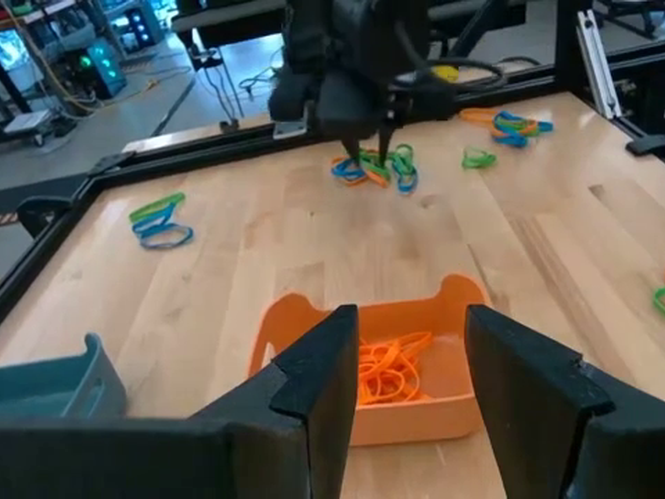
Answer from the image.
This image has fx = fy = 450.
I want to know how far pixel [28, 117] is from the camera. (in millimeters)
3922

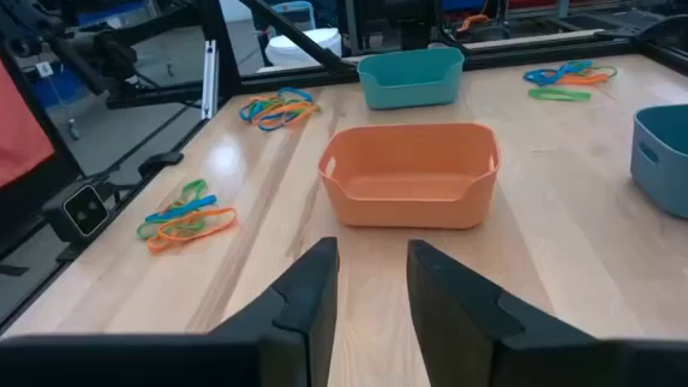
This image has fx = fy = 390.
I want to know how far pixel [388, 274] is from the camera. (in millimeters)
307

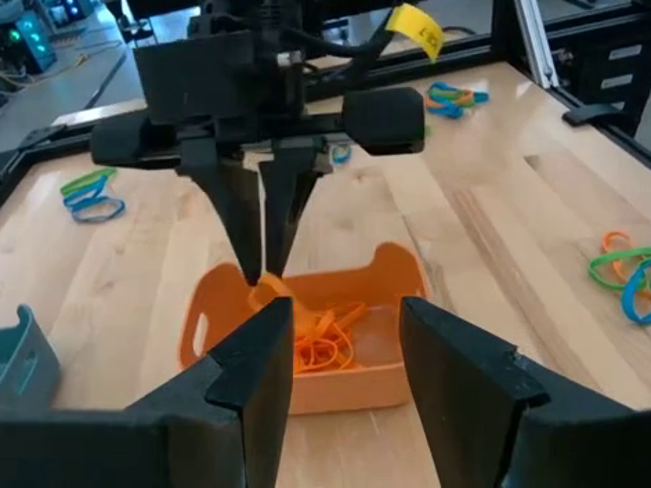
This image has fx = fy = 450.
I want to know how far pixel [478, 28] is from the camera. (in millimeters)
739

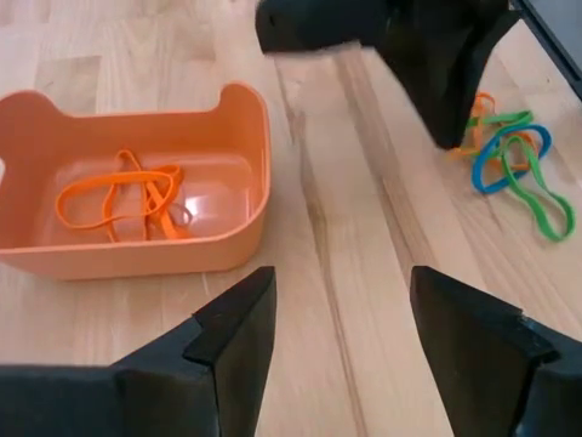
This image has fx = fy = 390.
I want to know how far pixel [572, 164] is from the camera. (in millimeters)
266

